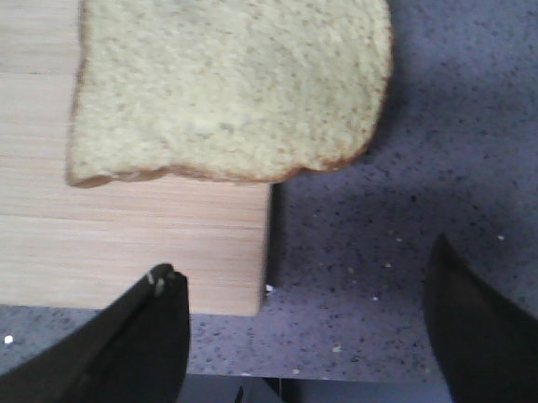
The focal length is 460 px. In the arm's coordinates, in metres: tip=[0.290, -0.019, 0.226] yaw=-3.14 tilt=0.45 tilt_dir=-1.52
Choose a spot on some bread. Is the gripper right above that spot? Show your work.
Bread: pixel (233, 68)
Spot straight below the gripper: (310, 251)
Gap right in the picture ≈ -0.034 m
Gap up in the picture ≈ 0.088 m
Picture right, in the arm's axes = (cos(yaw), sin(yaw)) = (cos(-3.14), sin(-3.14)) = (-1.000, -0.002)
Picture up, in the arm's axes = (-sin(yaw), cos(yaw)) = (0.002, -1.000)
Move = gap right × picture right + gap up × picture up = -0.034 × (-1.000, -0.002) + 0.088 × (0.002, -1.000) = (0.034, -0.088) m
Target = tip + move = (0.290, -0.019) + (0.034, -0.088) = (0.324, -0.107) m
Length of the move = √(0.034² + (-0.088)²) = 0.094 m
Lined up (within 0.02 m)? 0.094 ≥ 0.02, so no
